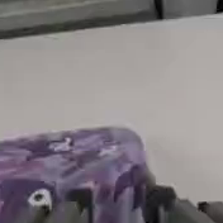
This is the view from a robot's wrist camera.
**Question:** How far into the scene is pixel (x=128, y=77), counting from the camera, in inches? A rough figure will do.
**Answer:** 19

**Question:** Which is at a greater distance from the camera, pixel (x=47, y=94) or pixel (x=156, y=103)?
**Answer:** pixel (x=47, y=94)

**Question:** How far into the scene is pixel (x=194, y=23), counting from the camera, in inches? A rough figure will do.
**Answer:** 23

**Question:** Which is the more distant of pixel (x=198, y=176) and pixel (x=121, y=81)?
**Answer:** pixel (x=121, y=81)

